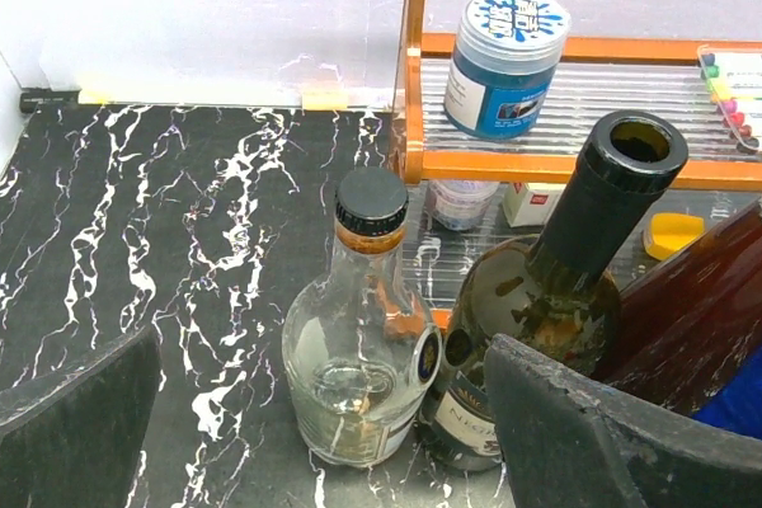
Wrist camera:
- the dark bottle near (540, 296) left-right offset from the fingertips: 9 centimetres to the right
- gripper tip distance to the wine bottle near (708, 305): 19 centimetres
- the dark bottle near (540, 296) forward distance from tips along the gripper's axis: 6 centimetres
